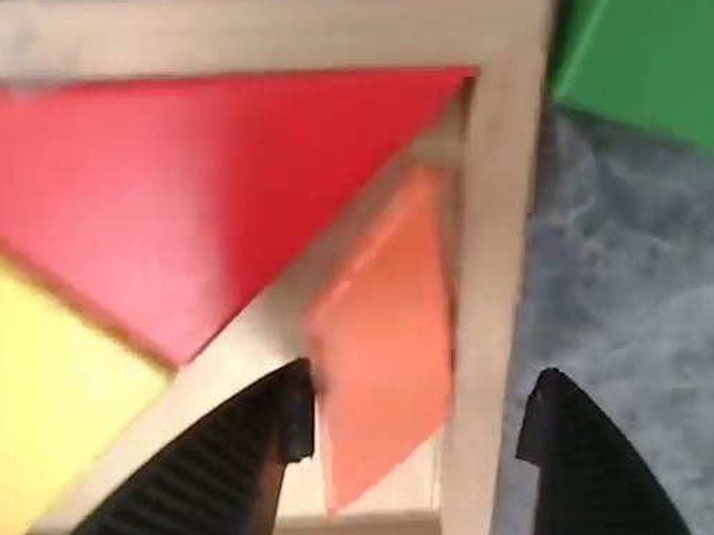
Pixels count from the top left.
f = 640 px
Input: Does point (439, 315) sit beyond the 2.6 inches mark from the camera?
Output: yes
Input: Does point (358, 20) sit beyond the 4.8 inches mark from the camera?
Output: no
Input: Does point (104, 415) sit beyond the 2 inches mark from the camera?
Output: yes
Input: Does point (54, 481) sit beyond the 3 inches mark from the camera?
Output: yes
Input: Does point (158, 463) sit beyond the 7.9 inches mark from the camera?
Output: no
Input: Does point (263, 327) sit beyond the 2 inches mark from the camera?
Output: yes
